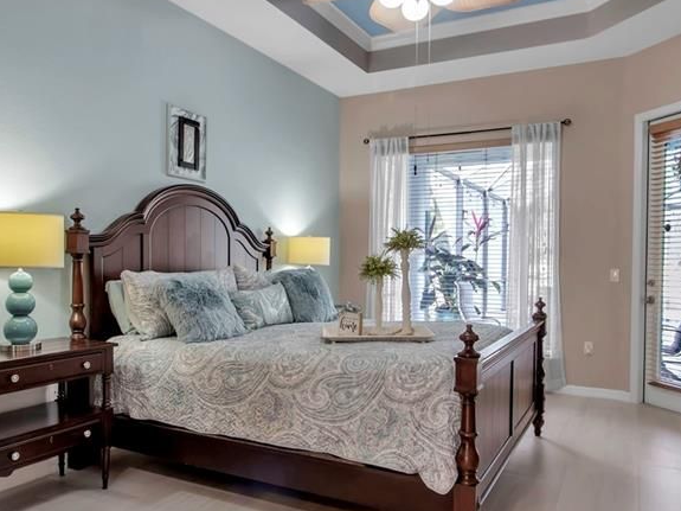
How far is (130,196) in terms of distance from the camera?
364 cm

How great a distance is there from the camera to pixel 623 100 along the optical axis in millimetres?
4842

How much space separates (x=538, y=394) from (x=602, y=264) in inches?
66.0

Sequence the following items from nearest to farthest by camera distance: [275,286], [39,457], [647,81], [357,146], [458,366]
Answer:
[458,366]
[39,457]
[275,286]
[647,81]
[357,146]

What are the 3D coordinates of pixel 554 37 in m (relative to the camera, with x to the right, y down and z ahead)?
(1.75, -1.77, 4.65)

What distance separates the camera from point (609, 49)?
4707 mm

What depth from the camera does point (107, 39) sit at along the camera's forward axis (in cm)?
346

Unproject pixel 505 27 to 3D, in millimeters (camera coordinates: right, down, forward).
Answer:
(1395, -1919, 4824)

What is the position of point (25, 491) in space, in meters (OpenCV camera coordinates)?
(-1.63, 1.22, 2.81)

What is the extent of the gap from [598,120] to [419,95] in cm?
174

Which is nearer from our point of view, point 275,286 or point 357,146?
point 275,286

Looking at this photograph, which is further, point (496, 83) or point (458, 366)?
point (496, 83)

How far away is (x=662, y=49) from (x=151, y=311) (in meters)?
4.35

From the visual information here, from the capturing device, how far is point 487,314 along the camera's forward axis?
539cm

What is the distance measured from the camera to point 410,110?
5826mm

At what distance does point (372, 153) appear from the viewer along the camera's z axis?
593 cm

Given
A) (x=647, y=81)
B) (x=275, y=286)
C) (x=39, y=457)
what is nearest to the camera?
(x=39, y=457)

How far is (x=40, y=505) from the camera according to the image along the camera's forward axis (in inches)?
104

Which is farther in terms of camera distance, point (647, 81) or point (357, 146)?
point (357, 146)

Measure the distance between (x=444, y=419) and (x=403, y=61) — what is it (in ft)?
13.0

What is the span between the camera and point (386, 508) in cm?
233

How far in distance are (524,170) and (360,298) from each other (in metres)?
2.10

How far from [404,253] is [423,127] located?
310 centimetres
